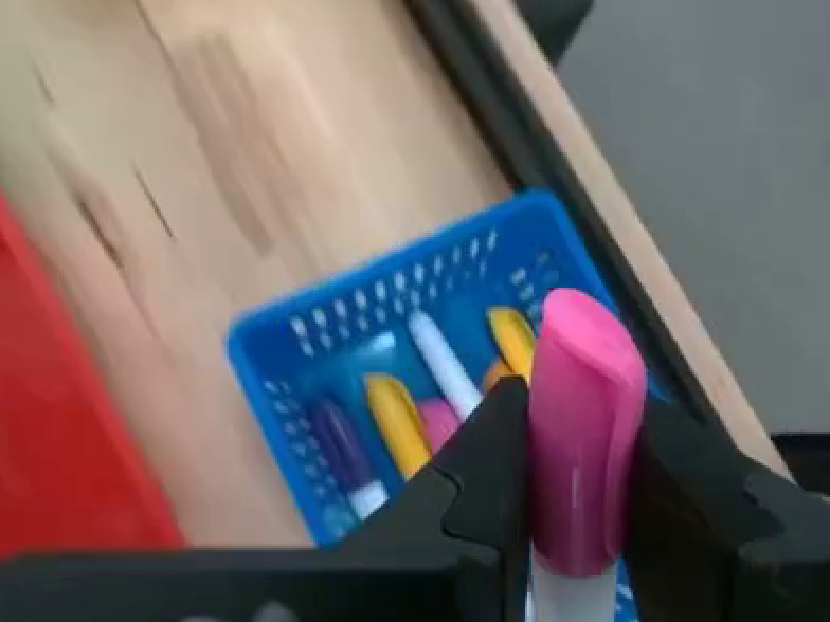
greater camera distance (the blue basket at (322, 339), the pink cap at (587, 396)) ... The blue basket
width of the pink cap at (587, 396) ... 13 mm
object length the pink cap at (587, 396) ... 35 mm
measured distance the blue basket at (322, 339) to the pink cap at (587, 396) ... 166 mm
